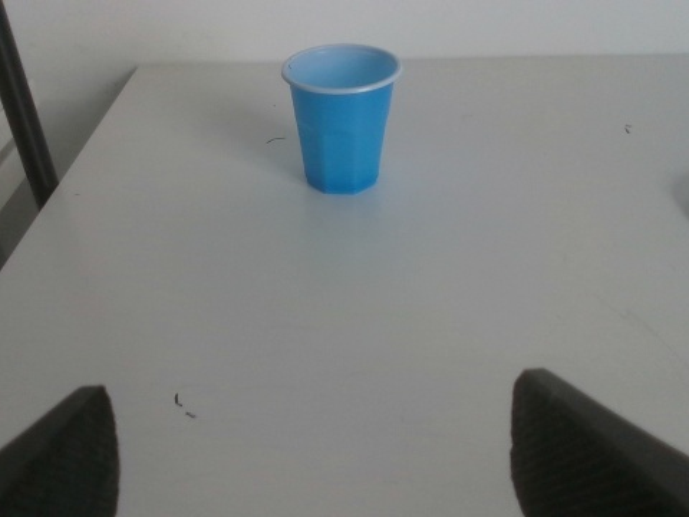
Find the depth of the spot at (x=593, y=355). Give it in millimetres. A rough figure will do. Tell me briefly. Somewhere near 302 mm.
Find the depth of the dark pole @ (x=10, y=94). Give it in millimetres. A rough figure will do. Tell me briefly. Somewhere near 394 mm.
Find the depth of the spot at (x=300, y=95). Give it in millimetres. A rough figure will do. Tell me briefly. Somewhere near 379 mm.
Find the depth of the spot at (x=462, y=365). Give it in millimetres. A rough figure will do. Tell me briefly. Somewhere near 297 mm.
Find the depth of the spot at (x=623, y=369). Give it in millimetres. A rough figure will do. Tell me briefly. Somewhere near 295 mm.
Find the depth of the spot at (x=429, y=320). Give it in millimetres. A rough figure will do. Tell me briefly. Somewhere near 322 mm.
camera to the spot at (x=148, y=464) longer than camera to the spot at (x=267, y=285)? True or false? false
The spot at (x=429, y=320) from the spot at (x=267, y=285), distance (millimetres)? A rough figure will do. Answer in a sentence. The distance is about 88 mm.
